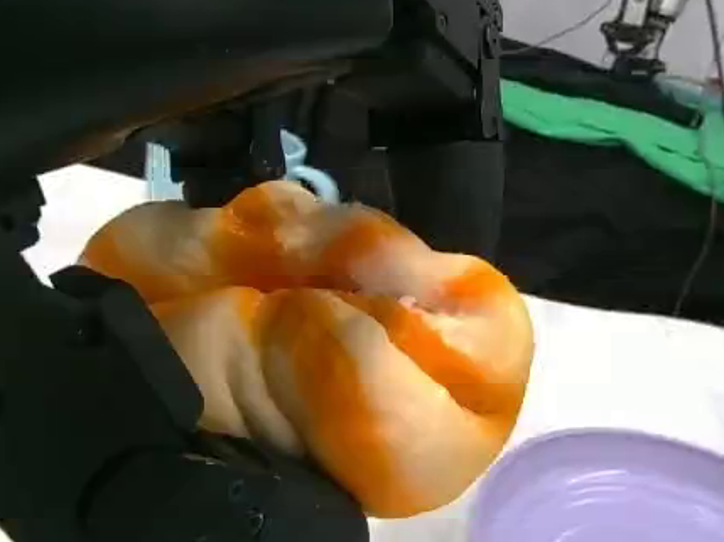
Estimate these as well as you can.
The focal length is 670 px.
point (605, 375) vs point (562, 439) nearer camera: Point (562, 439).
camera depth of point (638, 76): 1.17 metres.
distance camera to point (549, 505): 0.27 metres.
